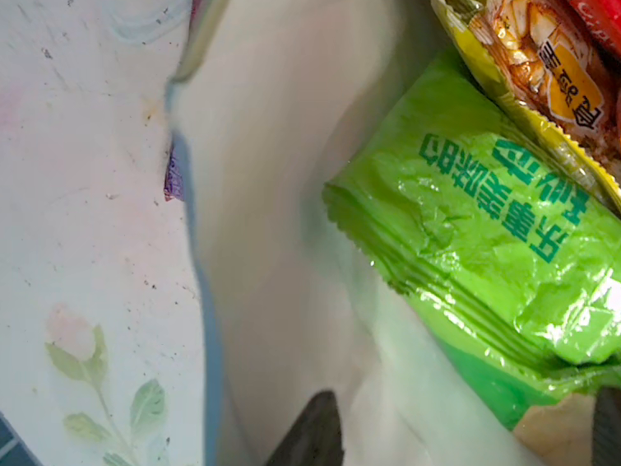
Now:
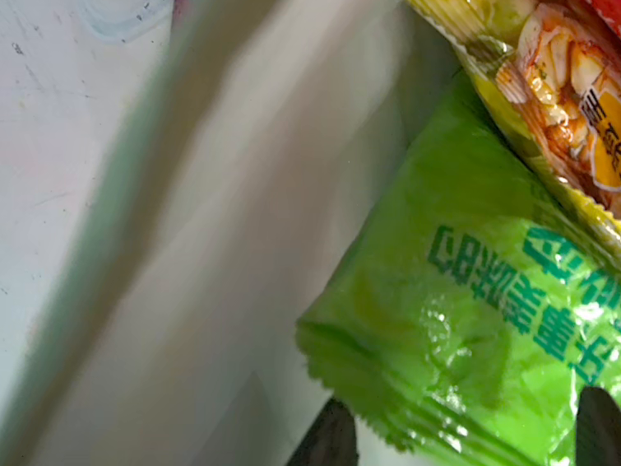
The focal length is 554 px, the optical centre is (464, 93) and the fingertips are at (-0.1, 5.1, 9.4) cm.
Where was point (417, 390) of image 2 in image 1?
[412, 251]
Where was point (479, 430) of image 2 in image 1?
[461, 287]
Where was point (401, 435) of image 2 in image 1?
[400, 283]
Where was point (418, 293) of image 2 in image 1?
[411, 176]
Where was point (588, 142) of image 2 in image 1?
[545, 81]
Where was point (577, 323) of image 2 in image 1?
[537, 215]
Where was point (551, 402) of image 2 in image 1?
[517, 274]
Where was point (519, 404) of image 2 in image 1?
[491, 271]
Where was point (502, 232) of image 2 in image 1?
[475, 140]
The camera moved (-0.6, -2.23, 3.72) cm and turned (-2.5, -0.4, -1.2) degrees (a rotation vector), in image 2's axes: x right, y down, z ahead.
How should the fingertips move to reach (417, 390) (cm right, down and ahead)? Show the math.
Same point in image 1: (412, 251)
Lens distortion: small
With the camera's turn undone = (412, 251) rotated by (2.5, 0.4, 1.2) degrees = (413, 224)
Shift in y = 224 - 390 = -166 px
Pixels from centre = 224 - 93 = 131 px
Depth = (focal length * move down - pixels from centre * move ahead) / shift = (554 * (-2.23) - 131 * 3.72) / (-166) = (-1235.42 - 487.32) / (-166) = -1722.74 / (-166) = 10.4 cm
Right of the camera ≈ -0.9 cm
Down from the camera ≈ 5.2 cm
From the fingertips = (right, down, depth) - fingertips = (-0.9, 5.2, 10.4) - (-0.1, 5.1, 9.4) = (-0.8, 0.1, 1.0) cm
Would the fingertips close on that exact spot? maybe
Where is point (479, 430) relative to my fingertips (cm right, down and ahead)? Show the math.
Same point in image 1: (461, 287)
Lens distortion: small
With the camera's turn undone = (461, 287) rotated by (2.5, 0.4, 1.2) degrees = (461, 260)
Shift in y = 260 - 430 = -170 px
Pixels from centre = 260 - 93 = 167 px
Depth = (focal length * move down - pixels from centre * move ahead) / shift = (554 * (-2.23) - 167 * 3.72) / (-170) = (-1235.42 - 621.24) / (-170) = -1856.66 / (-170) = 10.9 cm
Right of the camera ≈ 0.3 cm
Down from the camera ≈ 6.1 cm
From the fingertips = (right, down, depth) - fingertips = (0.3, 6.1, 10.9) - (-0.1, 5.1, 9.4) = (0.4, 1.0, 1.5) cm
Would the fingertips close on that exact spot? maybe
